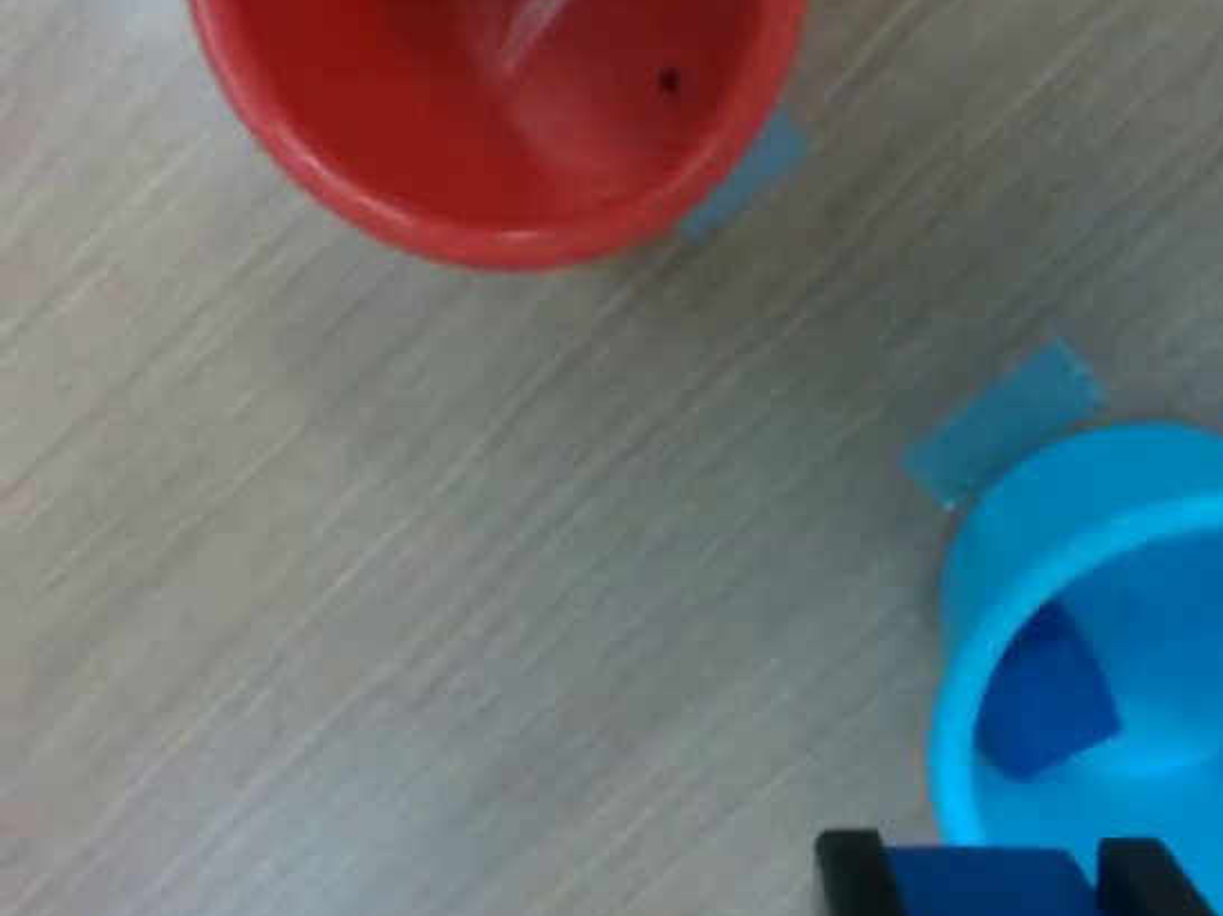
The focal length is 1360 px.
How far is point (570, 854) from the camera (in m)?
0.339
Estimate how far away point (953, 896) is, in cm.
15.6
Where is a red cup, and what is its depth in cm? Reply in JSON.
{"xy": [509, 86], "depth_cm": 28.1}
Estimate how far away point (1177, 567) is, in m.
0.301
